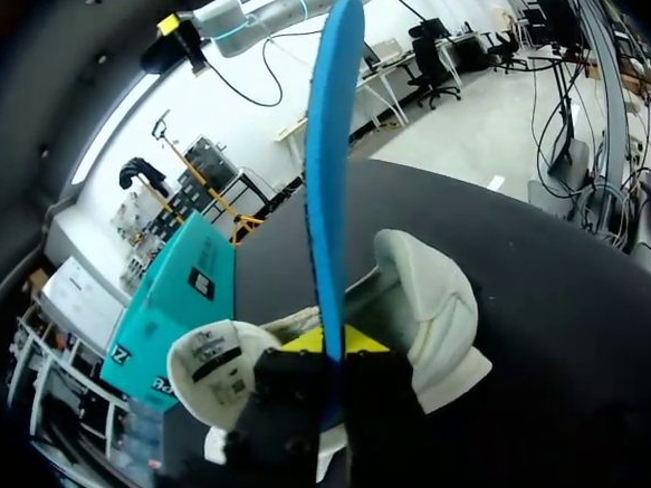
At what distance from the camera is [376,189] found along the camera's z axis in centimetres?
38.8

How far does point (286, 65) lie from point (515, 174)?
9.472 feet

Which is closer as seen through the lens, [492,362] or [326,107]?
[326,107]

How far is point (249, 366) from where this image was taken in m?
0.12

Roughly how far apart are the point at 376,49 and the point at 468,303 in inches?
146.88

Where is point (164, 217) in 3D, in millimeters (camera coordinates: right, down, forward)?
(-1883, -312, 2276)

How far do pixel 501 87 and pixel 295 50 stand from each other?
8.971 feet

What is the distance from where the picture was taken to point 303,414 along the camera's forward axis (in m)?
0.06

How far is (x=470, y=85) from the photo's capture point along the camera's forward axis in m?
2.28

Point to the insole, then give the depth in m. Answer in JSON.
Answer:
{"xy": [329, 149], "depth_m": 0.072}

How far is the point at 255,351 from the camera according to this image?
0.12 m

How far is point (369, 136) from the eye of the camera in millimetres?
2983

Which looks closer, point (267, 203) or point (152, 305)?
point (152, 305)

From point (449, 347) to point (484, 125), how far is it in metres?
2.32

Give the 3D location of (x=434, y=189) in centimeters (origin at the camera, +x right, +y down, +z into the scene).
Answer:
(15.2, -7.6, 29.7)

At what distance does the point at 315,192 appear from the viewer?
76mm

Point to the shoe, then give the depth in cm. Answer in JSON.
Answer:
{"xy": [438, 305], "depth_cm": 10.5}

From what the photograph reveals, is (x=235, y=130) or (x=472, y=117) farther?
(x=235, y=130)

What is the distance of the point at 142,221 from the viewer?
2.48m
